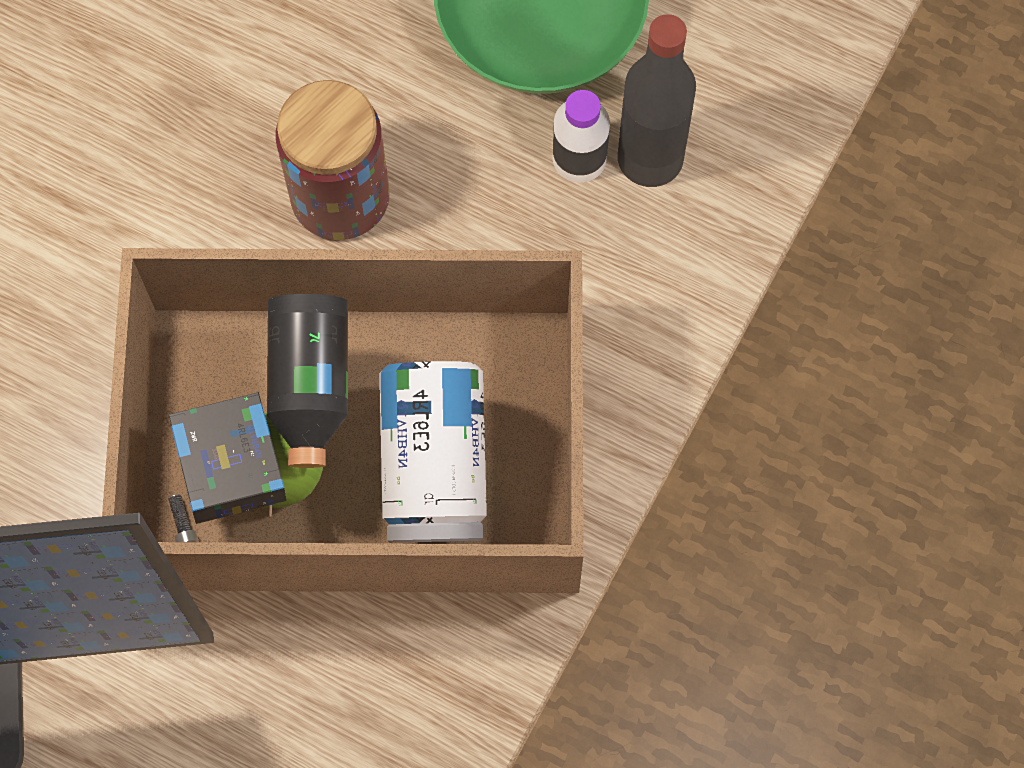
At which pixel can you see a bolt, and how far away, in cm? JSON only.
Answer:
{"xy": [181, 520], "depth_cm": 176.2}

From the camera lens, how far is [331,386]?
1.683 meters

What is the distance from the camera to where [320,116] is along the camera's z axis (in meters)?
1.743

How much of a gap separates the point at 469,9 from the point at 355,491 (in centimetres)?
46.8

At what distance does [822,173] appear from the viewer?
6.191 feet

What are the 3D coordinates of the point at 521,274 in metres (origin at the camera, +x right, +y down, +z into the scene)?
(0.008, -0.092, 1.757)

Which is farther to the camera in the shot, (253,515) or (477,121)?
(477,121)

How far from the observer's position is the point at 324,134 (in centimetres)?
173.8

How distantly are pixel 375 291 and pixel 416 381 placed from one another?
14.3cm

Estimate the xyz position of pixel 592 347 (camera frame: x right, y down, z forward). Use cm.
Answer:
(7.0, -3.2, 183.2)

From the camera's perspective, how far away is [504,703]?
5.668ft

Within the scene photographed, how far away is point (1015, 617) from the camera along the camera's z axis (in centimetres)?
247.9

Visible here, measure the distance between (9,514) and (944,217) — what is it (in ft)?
4.407

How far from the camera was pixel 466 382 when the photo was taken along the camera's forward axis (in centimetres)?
169.3

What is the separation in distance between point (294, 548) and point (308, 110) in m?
0.370

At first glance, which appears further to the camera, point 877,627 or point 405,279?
point 877,627

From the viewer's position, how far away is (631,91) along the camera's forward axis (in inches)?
68.96

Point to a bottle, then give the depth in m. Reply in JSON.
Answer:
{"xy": [307, 372], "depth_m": 1.677}

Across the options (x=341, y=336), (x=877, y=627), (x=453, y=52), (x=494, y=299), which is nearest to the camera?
(x=341, y=336)
